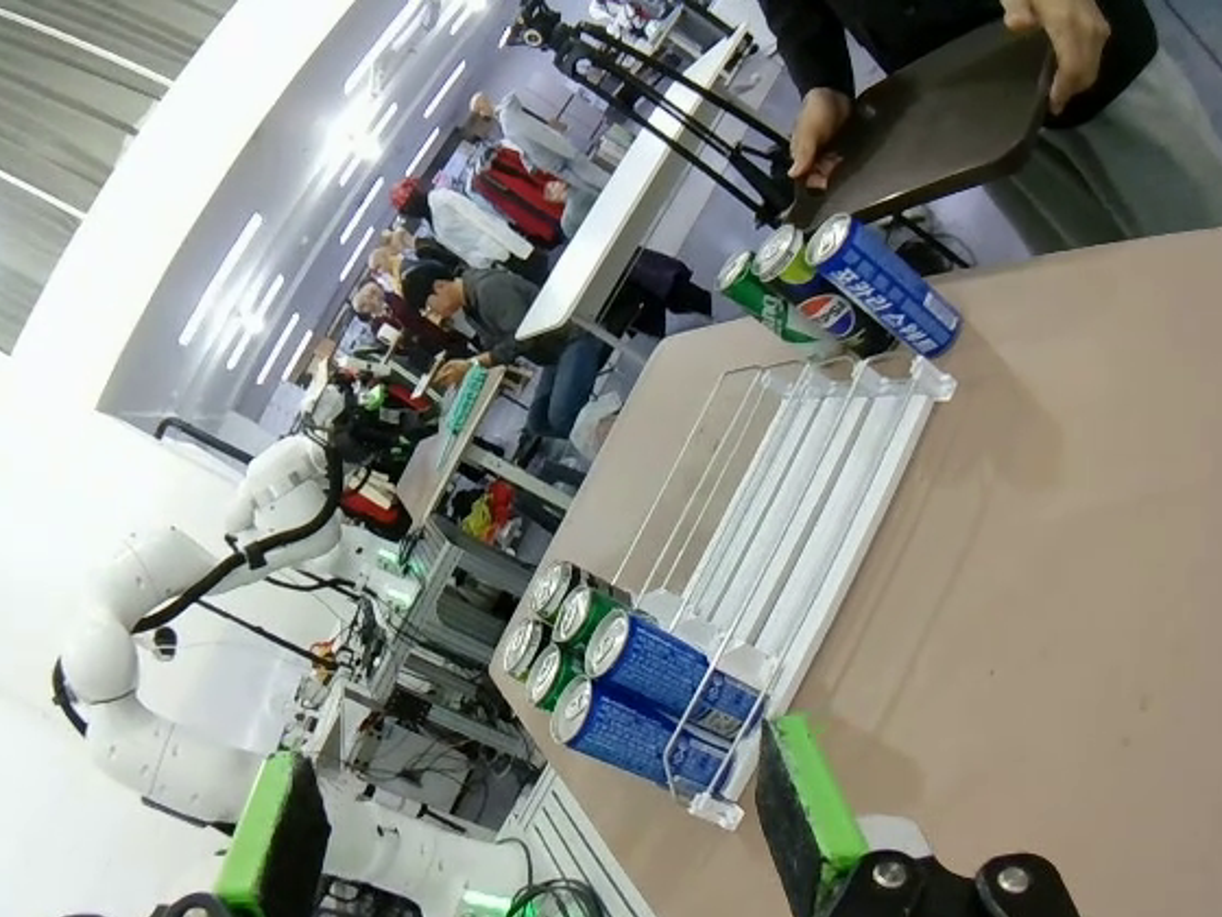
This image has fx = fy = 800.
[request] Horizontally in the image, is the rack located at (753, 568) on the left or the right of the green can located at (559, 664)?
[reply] Right.
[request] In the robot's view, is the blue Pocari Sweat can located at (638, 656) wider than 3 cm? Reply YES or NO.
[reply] YES.
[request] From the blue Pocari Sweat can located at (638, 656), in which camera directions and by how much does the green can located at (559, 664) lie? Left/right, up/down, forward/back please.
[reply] 5.4 cm to the left, 1.8 cm down and 7.6 cm forward.
